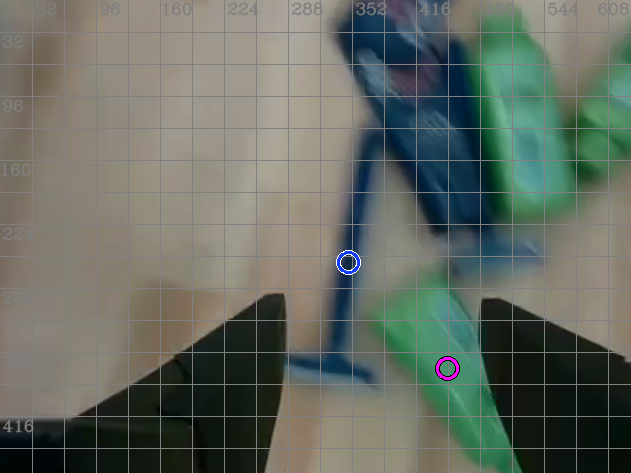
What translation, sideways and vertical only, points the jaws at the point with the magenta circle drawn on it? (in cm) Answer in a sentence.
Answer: To aim the arm at the point with the magenta circle drawn on it, jog it 3.3 cm to the right and 6.7 cm down.
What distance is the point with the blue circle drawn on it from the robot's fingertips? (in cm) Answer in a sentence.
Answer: The distance from the fingertips to the point with the blue circle drawn on it is 11.9 cm.
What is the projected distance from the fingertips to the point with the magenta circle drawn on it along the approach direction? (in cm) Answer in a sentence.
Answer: Ignoring sideways offset, the point with the magenta circle drawn on it is ahead of the fingertips along the gripper's axis by 7.6 cm.
